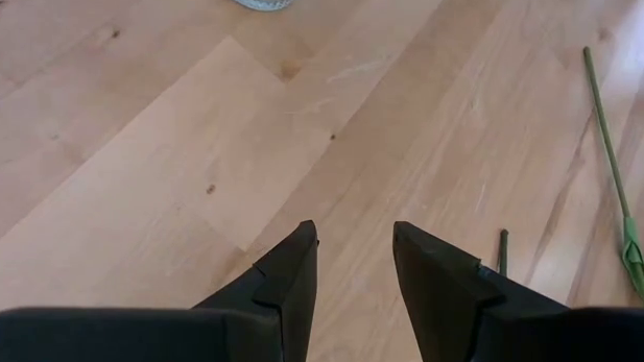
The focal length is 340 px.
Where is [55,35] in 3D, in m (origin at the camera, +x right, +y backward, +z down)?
(-0.139, -0.176, -0.076)

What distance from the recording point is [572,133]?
1.037 ft

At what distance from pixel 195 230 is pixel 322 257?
0.246 ft

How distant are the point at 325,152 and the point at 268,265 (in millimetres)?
150

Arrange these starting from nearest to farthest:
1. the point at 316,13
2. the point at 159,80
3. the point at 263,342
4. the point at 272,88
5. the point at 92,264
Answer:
1. the point at 263,342
2. the point at 92,264
3. the point at 159,80
4. the point at 272,88
5. the point at 316,13

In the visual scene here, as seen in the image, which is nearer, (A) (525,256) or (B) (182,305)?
(B) (182,305)

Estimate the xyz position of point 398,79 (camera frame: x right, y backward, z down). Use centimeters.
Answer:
(5.7, -25.2, -7.6)

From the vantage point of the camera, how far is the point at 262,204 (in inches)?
7.82

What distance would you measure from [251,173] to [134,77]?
0.271 feet

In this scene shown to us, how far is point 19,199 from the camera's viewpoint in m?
0.158

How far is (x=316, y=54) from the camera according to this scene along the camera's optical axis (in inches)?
9.10

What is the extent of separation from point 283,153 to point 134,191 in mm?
84

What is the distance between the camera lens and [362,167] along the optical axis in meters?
0.228

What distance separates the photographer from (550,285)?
0.270m

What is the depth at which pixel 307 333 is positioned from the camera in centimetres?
8.6

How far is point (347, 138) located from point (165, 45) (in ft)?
0.403

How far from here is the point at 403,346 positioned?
214mm

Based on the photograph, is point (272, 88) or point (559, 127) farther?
point (559, 127)

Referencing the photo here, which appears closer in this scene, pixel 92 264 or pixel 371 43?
pixel 92 264

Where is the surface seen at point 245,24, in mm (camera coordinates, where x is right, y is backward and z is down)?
(-49, -216, -100)

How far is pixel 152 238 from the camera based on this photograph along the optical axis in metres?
0.175

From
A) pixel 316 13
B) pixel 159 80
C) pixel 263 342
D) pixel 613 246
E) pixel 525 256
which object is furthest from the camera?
pixel 613 246

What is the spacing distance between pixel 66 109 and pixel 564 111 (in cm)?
39.0
